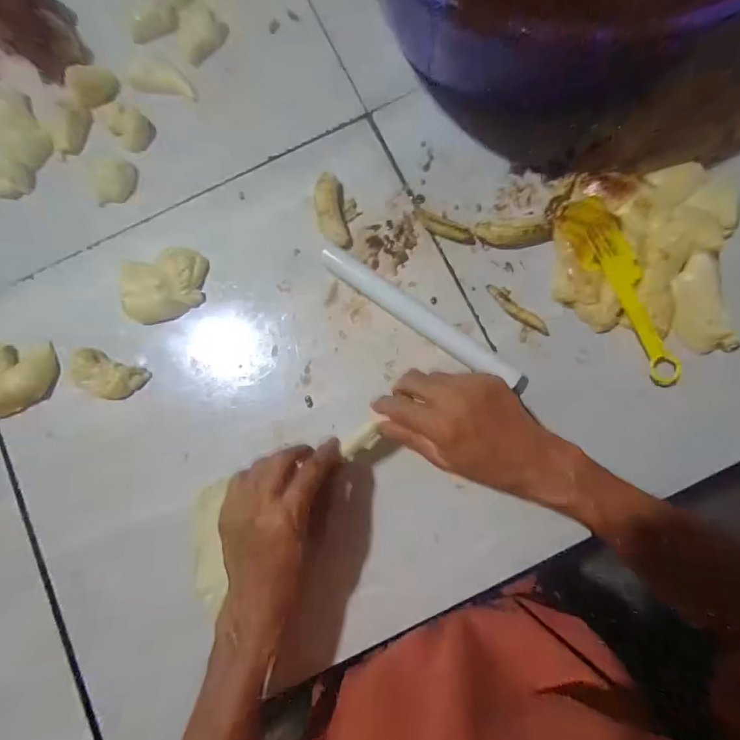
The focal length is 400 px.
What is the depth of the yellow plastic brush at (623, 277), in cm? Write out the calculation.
Edge pixels: (565, 202), (680, 376)
Physical size across the line of sight ≈ 20.2 cm
Size in the image = √((680 − 565)² + (376 − 202)²) = 209 px
Distance from the camera = focal length × physical size / size in the image = 400 × 20.2 / 209 = 38.7 cm
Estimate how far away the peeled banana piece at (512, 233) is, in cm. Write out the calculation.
Edge pixels: (475, 236), (551, 228)
Physical size across the line of sight ≈ 7.8 cm
Size in the image = √((551 − 475)² + (236 − 228)²) = 76 px
Distance from the camera = focal length × physical size / size in the image = 400 × 7.8 / 76 = 41.1 cm
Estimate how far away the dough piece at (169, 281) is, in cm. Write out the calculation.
Edge pixels: (118, 277), (206, 277)
Physical size across the line of sight ≈ 9.2 cm
Size in the image = 206 − 118 = 88 px
Distance from the camera = focal length × physical size / size in the image = 400 × 9.2 / 88 = 41.8 cm
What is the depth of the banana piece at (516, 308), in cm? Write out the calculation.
Edge pixels: (487, 285), (547, 335)
Physical size across the line of sight ≈ 8.0 cm
Size in the image = √((547 − 487)² + (335 − 285)²) = 78 px
Distance from the camera = focal length × physical size / size in the image = 400 × 8.0 / 78 = 41.0 cm
